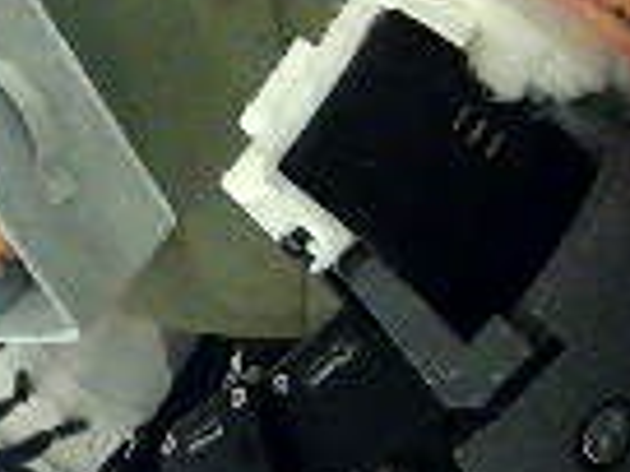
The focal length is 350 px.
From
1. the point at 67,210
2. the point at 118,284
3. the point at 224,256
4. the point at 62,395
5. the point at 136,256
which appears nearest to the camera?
the point at 67,210

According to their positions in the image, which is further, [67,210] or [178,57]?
[178,57]

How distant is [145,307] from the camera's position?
425mm

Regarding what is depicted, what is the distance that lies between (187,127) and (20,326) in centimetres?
25.7

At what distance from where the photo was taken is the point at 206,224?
0.346 metres

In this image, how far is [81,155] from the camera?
231 millimetres

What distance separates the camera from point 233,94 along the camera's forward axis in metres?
0.277

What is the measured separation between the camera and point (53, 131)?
0.193m

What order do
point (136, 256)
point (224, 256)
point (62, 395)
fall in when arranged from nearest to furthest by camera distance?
point (136, 256), point (224, 256), point (62, 395)

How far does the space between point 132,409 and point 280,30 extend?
1.766 meters

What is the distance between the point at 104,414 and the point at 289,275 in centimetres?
181.6

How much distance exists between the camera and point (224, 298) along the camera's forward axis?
39.8cm

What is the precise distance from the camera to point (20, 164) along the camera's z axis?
0.175m

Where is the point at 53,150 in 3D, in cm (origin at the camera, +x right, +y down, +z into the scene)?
(-18.6, -5.8, 19.8)

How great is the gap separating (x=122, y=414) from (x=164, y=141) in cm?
174.2

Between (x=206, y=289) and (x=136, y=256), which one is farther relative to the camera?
(x=206, y=289)

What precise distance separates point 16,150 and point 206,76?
0.171 m

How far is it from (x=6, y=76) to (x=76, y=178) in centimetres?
9.9

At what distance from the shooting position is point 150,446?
350 mm

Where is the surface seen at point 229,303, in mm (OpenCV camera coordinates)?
(-93, 79, 400)

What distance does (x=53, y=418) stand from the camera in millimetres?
1817

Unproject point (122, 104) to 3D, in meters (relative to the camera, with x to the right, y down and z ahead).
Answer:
(-0.176, -0.125, 0.280)

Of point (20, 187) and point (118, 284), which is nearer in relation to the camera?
point (20, 187)
